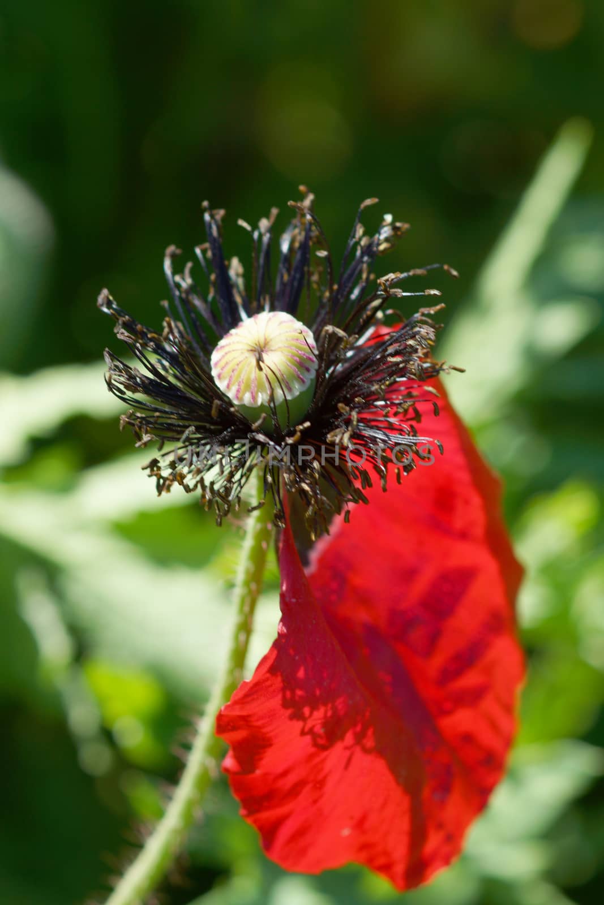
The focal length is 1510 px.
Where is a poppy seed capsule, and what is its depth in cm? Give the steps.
Location: (267, 369)
Opposite edges: (255, 314), (283, 429)
Size in the image = √((283 − 255)² + (429 − 314)²) = 118 px
True size ≈ 1.1 cm
Distance = focal length × true size ÷ size in the image = 1510 × 1.1 ÷ 118 = 14.1 cm
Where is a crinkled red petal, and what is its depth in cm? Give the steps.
Location: (386, 678)
Opposite edges: (321, 870), (466, 432)
Size in the image = √((466 − 321)² + (870 − 432)²) = 461 px
True size ≈ 4.7 cm
Distance = focal length × true size ÷ size in the image = 1510 × 4.7 ÷ 461 = 15.4 cm
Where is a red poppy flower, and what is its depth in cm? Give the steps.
Location: (371, 584)
Opposite edges: (262, 220), (425, 877)
Size in the image = √((425 − 262)² + (877 − 220)²) = 677 px
True size ≈ 6.7 cm
Distance = focal length × true size ÷ size in the image = 1510 × 6.7 ÷ 677 = 14.9 cm
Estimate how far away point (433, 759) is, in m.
0.155
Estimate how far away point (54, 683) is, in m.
0.198
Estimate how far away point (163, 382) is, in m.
0.148
